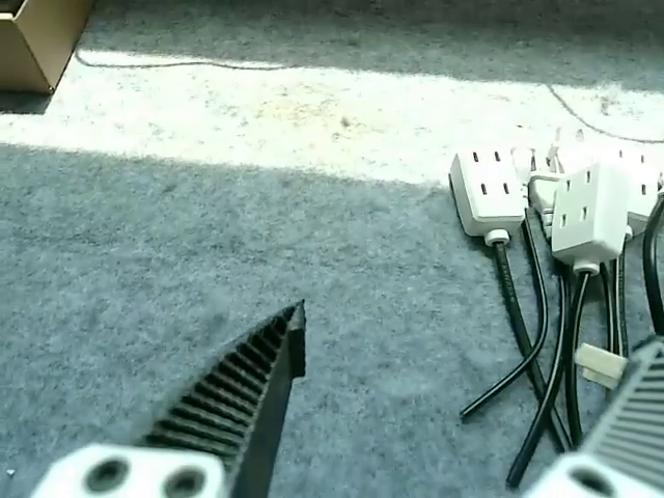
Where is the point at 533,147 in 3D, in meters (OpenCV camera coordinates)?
(0.124, -0.063, 0.289)

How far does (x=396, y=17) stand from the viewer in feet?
1.168

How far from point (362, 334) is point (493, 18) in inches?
11.23

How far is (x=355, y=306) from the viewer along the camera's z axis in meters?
0.224

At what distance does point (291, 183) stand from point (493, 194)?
0.356ft

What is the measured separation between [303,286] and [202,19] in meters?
0.232

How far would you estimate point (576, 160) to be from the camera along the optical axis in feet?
0.897

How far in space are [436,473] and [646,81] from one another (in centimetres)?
31.3

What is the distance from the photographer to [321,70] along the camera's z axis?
12.54 inches

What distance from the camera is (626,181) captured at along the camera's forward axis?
232 mm

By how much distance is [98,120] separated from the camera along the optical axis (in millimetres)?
281

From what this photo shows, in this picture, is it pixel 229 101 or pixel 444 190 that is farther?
pixel 229 101

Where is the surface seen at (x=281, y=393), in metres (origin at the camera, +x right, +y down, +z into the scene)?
(-0.012, 0.033, 0.107)

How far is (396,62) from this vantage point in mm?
327

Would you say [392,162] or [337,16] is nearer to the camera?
[392,162]

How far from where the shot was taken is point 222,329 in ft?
0.701

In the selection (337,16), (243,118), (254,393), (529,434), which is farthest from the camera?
(337,16)

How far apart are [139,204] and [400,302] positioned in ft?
0.479

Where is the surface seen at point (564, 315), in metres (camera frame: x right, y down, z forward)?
(0.110, 0.031, 0.223)

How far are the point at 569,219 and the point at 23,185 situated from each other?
285 mm

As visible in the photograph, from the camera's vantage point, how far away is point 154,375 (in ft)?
0.661

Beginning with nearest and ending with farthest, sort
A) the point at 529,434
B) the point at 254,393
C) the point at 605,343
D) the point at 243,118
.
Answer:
the point at 254,393, the point at 529,434, the point at 605,343, the point at 243,118
